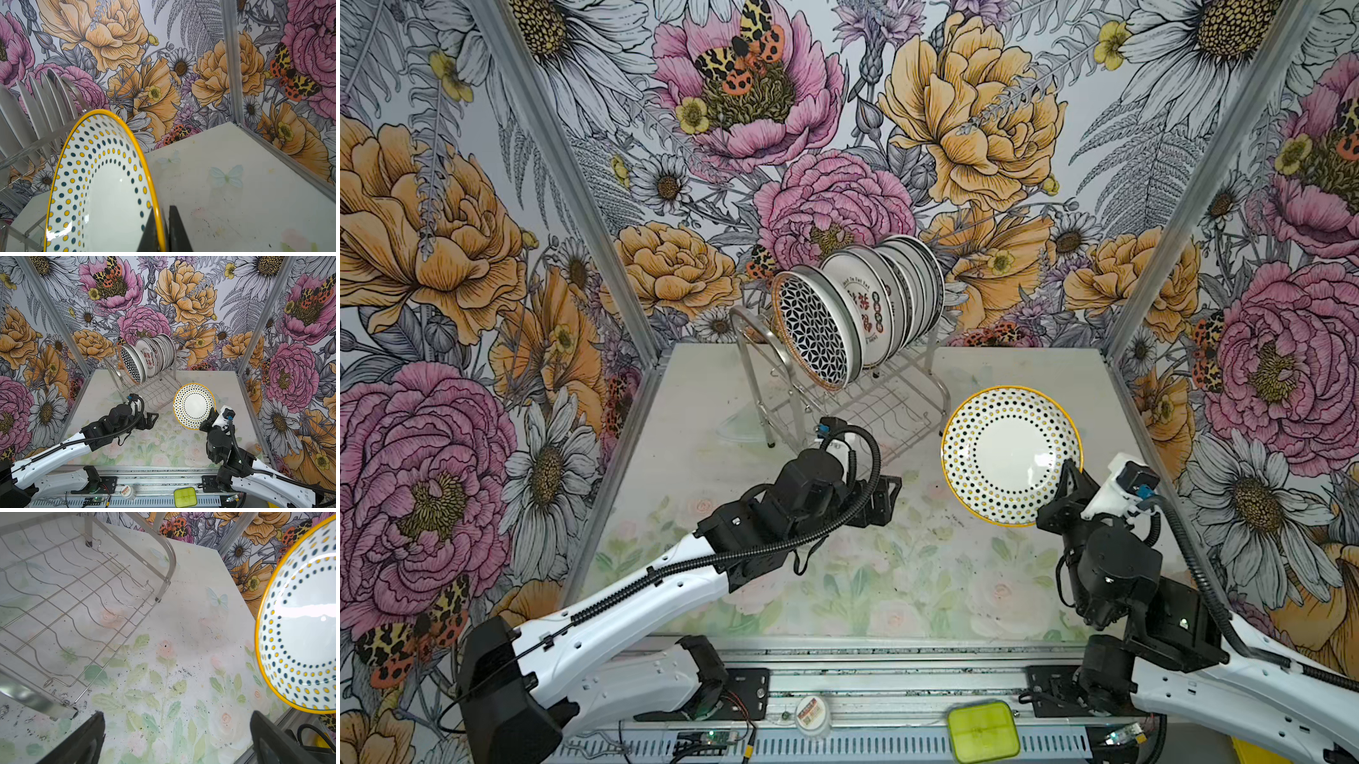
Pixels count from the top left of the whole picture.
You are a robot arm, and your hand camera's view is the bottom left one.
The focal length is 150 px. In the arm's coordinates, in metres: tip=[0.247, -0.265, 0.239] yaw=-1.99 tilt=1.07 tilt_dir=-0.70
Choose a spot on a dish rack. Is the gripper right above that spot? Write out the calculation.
Dish rack: at (14, 689)
Spot straight below the gripper: (121, 728)
Offset right in the image: about -0.112 m
Offset up in the image: about 0.025 m
Image right, in the arm's axes = (cos(yaw), sin(yaw)) = (cos(-1.99), sin(-1.99)) = (-0.407, -0.913)
Image up, in the arm's axes = (-sin(yaw), cos(yaw)) = (0.913, -0.407)
Move = offset right * image right + offset up * image up = -0.112 * (-0.407, -0.913) + 0.025 * (0.913, -0.407) = (0.068, 0.092) m
Target = tip + move = (0.247, -0.265) + (0.068, 0.092) = (0.315, -0.173) m
Distance to move = sqrt(0.068^2 + 0.092^2) = 0.114 m
Lined up (within 0.02 m)? 0.114 >= 0.02, so no
